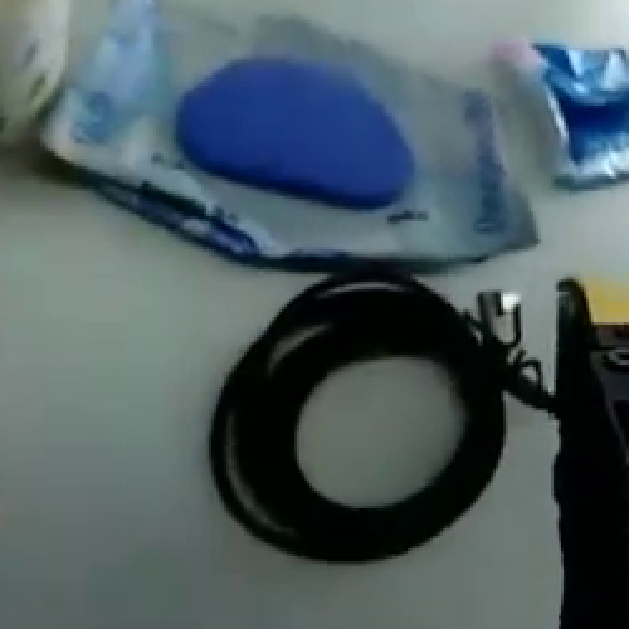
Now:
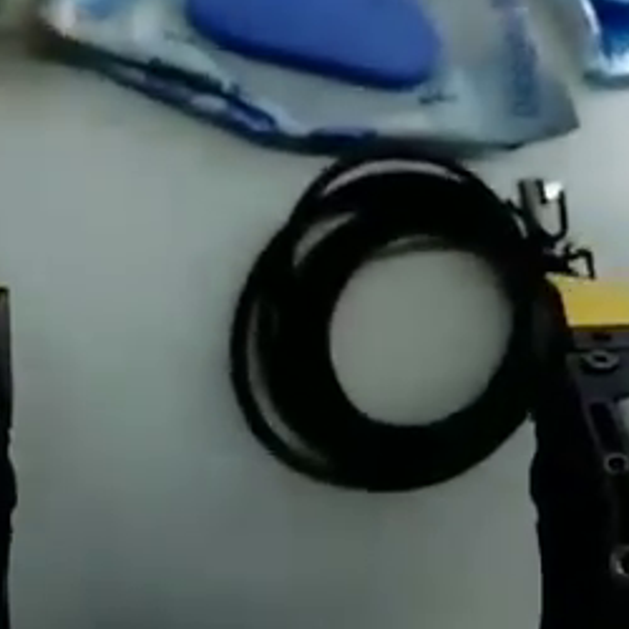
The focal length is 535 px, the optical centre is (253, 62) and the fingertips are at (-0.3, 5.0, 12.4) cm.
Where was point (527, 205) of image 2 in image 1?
[484, 316]
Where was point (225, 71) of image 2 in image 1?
[209, 195]
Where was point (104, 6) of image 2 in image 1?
[99, 129]
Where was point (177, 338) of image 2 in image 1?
[160, 438]
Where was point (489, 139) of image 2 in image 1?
[453, 255]
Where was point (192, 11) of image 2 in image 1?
[182, 135]
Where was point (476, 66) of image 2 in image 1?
[445, 183]
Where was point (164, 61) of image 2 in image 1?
[155, 186]
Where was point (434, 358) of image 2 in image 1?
[393, 452]
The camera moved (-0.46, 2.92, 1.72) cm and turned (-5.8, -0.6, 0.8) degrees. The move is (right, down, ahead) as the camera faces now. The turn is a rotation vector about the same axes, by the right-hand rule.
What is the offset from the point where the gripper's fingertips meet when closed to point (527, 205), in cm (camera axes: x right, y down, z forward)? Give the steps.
In image 1: (484, 316)
Lens distortion: too large to triangulate
Estimated depth ≈ 17.4 cm
Right of the camera ≈ 10.1 cm
Down from the camera ≈ 5.2 cm
Offset = (right, down, depth) − fingertips = (10.1, 5.2, 17.4) − (-0.3, 5.0, 12.4) = (10.4, 0.2, 5.0) cm
Between the fingers? no
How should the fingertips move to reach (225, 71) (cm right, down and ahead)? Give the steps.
In image 1: (209, 195)
Lens distortion: small
With the camera's turn undone = (209, 195) rotated by (5.8, 0.6, -0.8) degrees = (217, 139)
Shift in y = 139 − 71 = 68 px
Pixels from centre = 139 − 62 = 77 px
Depth = (focal length × move down − pixels from centre × move ahead) / shift = (535 × 2.92 − 77 × 1.72) / 68 = (1562.2 − 132.44) / 68 = 1429.76 / 68 = 21.0 cm
Right of the camera = (x − centre x) × depth / focal length = (225 − 253) × 21.0 / 535 = -1.1 cm
Down from the camera = (y − centre y) × depth / focal length = (71 − 62) × 21.0 / 535 = 0.4 cm
Offset = (right, down, depth) − fingertips = (-1.1, 0.4, 21.0) − (-0.3, 5.0, 12.4) = (-0.8, -4.6, 8.6) cm
Between the fingers? no
